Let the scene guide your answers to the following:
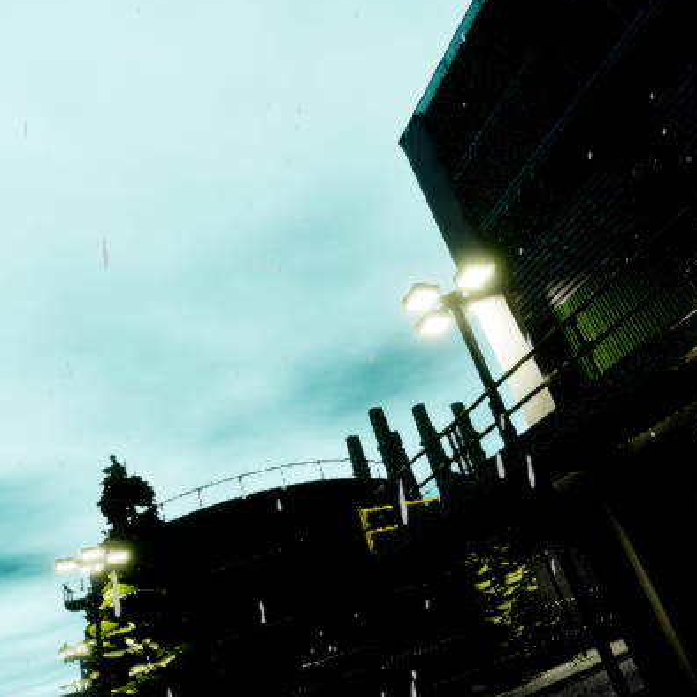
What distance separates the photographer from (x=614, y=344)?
9.91 meters

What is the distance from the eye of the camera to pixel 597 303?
10278 mm

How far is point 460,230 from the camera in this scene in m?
13.5

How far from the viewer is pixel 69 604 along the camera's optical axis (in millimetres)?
31159

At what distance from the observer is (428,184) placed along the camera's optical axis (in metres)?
14.7

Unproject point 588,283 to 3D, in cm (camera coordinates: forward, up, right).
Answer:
(1047, 118, 455)

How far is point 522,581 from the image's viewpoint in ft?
114

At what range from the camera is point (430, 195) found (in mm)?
14638

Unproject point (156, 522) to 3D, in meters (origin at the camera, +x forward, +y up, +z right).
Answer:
(24.49, -7.60, -8.13)

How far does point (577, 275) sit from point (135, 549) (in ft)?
71.3

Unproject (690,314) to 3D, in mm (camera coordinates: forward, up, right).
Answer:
(5717, 348, 3611)

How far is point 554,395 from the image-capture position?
1093 centimetres

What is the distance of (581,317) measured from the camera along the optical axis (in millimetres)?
10599
